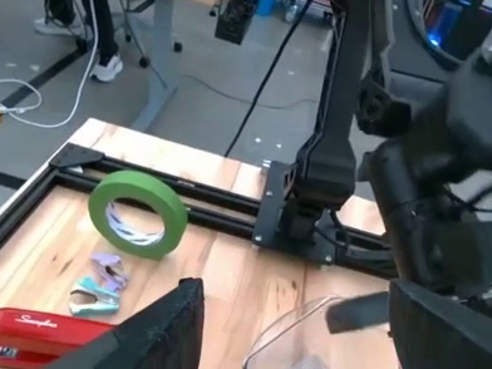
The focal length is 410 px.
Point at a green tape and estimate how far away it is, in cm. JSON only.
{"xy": [127, 183], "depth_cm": 46.9}
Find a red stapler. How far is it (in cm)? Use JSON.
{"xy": [26, 336], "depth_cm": 38.0}
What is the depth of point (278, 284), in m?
0.571
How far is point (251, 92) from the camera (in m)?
2.783
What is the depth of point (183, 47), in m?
3.003
